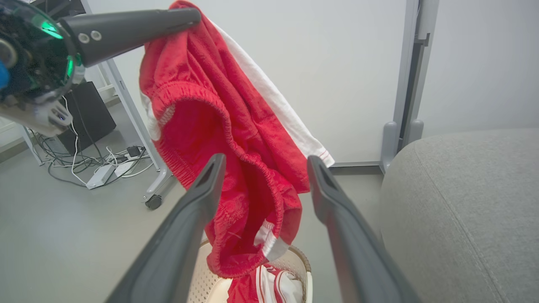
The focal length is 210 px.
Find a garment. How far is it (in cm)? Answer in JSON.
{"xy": [270, 285], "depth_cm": 45.9}
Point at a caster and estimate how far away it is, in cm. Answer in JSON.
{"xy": [154, 202], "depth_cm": 87.1}
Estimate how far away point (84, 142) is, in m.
1.610
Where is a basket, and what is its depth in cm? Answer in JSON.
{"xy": [208, 289], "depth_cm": 53.5}
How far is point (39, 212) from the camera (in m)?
0.992
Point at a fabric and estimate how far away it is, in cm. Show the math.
Location: (212, 116)
Endpoints: (177, 34), (288, 247)
Apparent size = sqrt((288 - 177)^2 + (247 - 34)^2) = 240 px
Actual size ≈ 18.6 cm
Distance = focal length * actual size / apparent size = 210 * 18.6 / 240 = 16.3 cm
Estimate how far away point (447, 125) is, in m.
0.664
